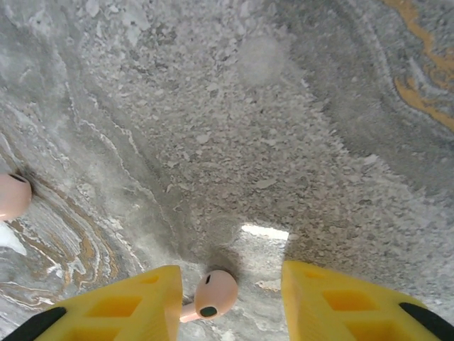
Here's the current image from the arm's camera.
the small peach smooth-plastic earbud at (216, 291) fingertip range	7 millimeters.
